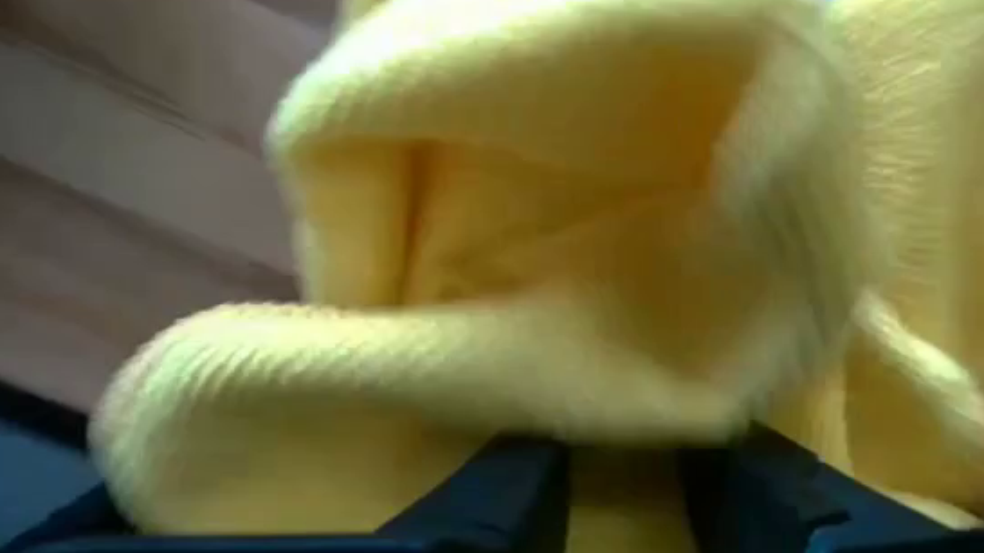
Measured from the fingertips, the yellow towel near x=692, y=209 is 0.042m away.
